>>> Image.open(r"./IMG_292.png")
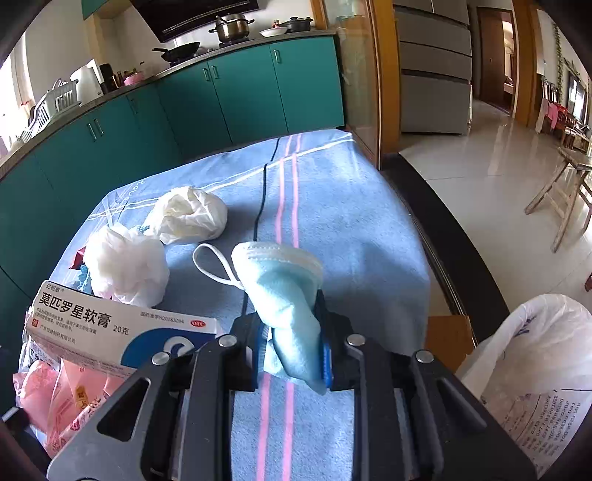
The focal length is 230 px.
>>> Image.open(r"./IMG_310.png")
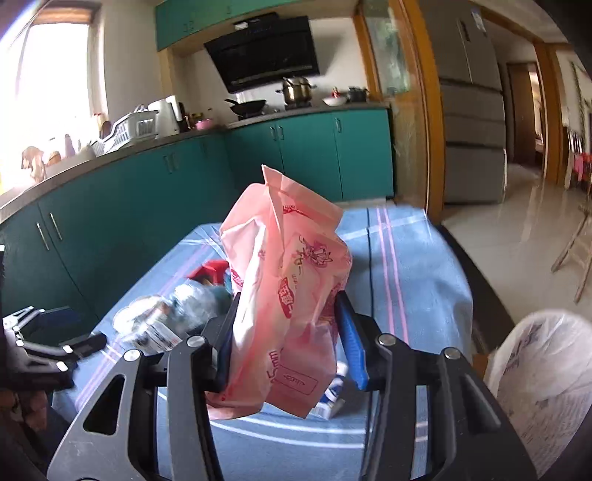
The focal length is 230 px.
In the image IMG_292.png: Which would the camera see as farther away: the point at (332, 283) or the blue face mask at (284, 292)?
The point at (332, 283).

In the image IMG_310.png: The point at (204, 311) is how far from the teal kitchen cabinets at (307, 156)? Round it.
About 62 inches.

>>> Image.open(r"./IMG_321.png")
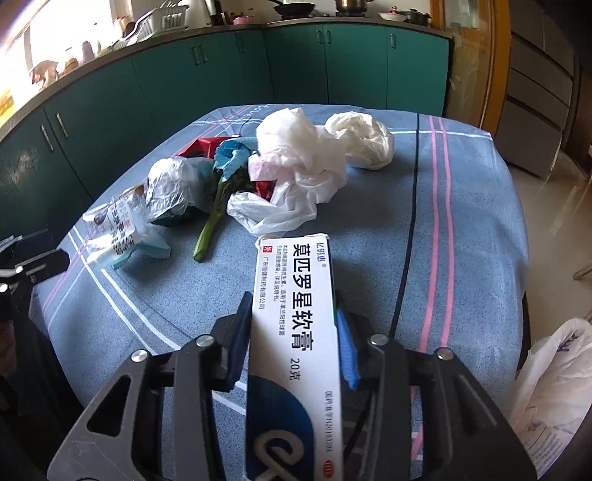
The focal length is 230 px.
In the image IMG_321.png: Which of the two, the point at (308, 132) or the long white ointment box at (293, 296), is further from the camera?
The point at (308, 132).

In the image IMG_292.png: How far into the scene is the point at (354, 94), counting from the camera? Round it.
About 45 inches.

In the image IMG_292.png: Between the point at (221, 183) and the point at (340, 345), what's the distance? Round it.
About 10 inches.

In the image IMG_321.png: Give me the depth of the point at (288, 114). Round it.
About 5 inches.

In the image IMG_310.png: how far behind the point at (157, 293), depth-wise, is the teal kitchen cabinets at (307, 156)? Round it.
About 51 inches.

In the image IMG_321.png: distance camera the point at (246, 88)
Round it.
About 46 inches.

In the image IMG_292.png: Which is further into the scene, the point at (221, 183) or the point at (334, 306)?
The point at (221, 183).

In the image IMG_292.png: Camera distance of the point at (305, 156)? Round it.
About 9 inches.

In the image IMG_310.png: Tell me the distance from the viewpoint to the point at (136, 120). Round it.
About 31 inches.

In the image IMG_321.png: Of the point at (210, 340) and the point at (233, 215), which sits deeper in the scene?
The point at (233, 215).

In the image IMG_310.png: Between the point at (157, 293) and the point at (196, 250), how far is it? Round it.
About 5 inches.

